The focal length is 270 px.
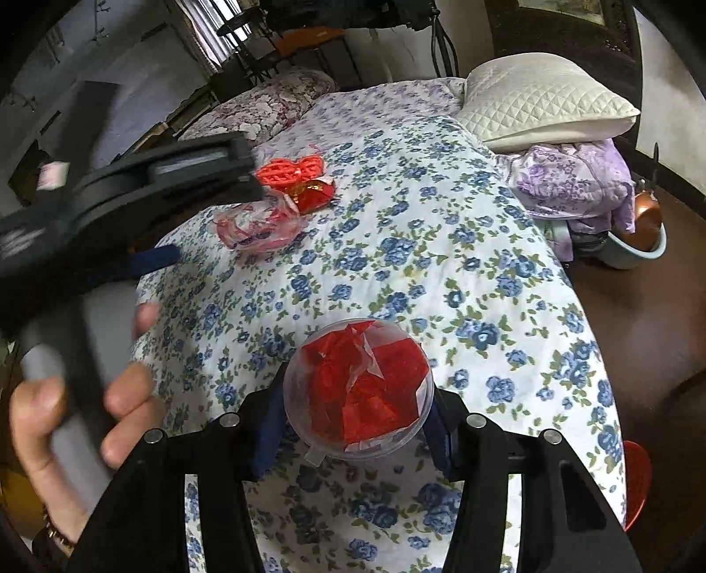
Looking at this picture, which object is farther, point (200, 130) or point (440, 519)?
point (200, 130)

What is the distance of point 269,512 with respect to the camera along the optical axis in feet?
0.38

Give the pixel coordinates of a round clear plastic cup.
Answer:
(358, 392)

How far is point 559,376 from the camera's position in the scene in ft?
0.34

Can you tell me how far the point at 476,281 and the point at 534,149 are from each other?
1.119 ft

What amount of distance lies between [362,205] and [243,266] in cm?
11.9

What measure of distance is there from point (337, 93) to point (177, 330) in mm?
1321

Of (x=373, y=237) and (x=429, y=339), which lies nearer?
(x=429, y=339)

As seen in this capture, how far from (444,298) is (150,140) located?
6.500 ft

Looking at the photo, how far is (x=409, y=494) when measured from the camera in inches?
3.98

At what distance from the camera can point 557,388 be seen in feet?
0.33

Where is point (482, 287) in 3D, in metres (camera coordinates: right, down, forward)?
(0.073, -0.008, 0.143)

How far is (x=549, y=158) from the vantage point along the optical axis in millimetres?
278

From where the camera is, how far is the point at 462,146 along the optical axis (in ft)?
0.71

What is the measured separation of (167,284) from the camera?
0.28m

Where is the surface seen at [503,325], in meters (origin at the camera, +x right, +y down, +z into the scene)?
(0.078, 0.013, 0.128)

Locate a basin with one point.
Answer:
[636,247]

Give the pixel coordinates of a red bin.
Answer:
(638, 476)

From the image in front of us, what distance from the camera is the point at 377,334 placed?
0.335ft

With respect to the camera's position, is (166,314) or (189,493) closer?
(189,493)

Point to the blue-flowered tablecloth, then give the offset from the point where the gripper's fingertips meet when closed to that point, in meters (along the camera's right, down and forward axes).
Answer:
[441, 273], offset (0.051, -0.053, 0.028)
